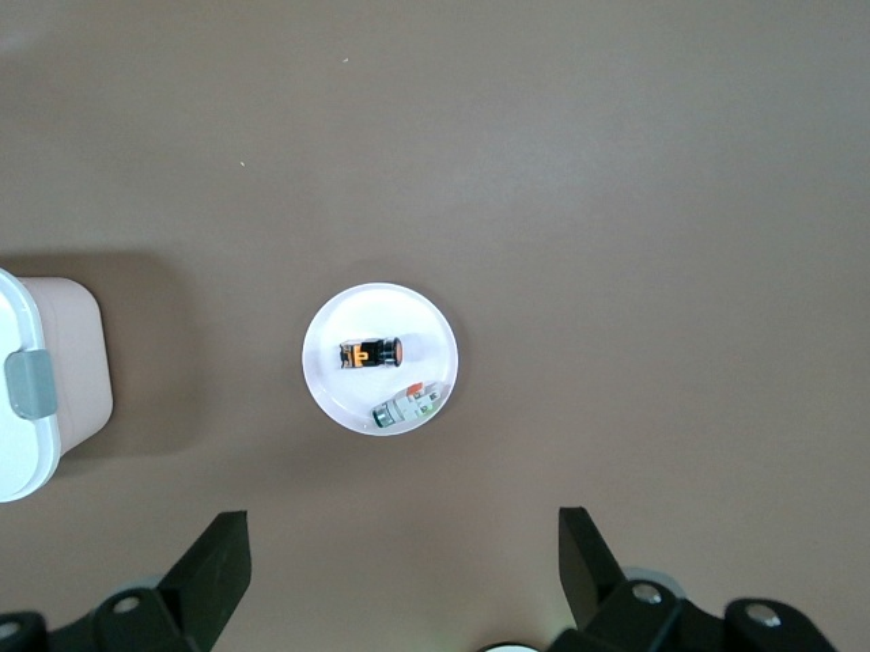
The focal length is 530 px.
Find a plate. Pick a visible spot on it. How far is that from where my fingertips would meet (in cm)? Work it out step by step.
Where the fingertips would meet: at (403, 519), depth ≈ 16.4 cm
Plate: at (367, 311), depth ≈ 62.7 cm
Ahead = object depth - fingertip depth = 62.7 - 16.4 = 46.3 cm
Right of the fingertips ≈ -7.3 cm
Down from the fingertips ≈ -7.9 cm
Total distance = sqrt(ahead^2 + right^2 + down^2) = sqrt(46.3^2 + (-7.3)^2 + (-7.9)^2) = 47.5 cm
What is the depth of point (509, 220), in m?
0.617
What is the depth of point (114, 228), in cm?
62.4
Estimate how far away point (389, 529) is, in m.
0.673
